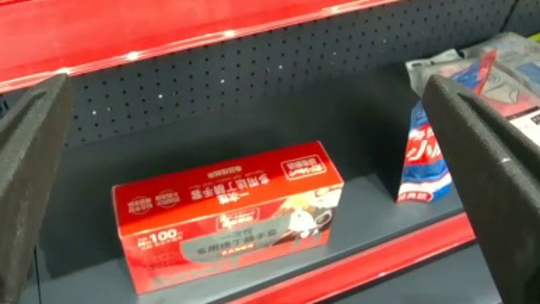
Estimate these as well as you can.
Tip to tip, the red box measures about 0.232 m.
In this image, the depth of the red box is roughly 0.459 m.
